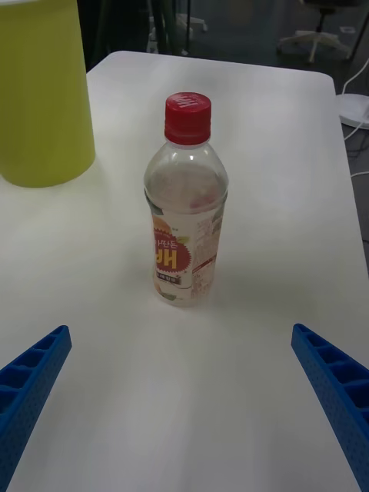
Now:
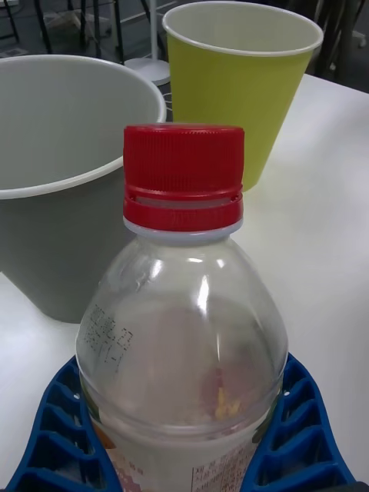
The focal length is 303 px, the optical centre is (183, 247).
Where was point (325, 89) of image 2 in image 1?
[154, 61]
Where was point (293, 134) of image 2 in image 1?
[126, 108]
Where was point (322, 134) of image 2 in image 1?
[156, 102]
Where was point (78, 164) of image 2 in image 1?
out of view
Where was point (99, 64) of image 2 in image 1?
out of view
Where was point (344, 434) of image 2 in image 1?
[213, 383]
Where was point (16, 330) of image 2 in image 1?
out of view
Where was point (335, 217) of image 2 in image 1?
hidden
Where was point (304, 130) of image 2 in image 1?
[137, 102]
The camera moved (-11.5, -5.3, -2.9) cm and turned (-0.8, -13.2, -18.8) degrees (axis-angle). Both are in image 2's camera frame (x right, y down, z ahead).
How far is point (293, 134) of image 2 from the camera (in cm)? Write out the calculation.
Same point in image 1: (126, 108)
Lens distortion: small
Corrected for the turn = (126, 108) rotated by (0.8, 13.2, 18.8) degrees = (244, 103)
Disparity in x = 244 - 293 = -49 px
Pixels from centre = 244 - 183 = 61 px
Depth = (focal length * move right - pixels from centre * move ahead) / disparity = (303 * (-11.5) - 61 * (-2.9)) / (-49) = (-3484.5 - (-176.9)) / (-49) = -3307.6 / (-49) = 67.5 cm
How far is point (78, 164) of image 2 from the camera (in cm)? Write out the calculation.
Same point in image 1: out of view, so can't triangulate
Depth by eye: about 37.0 cm
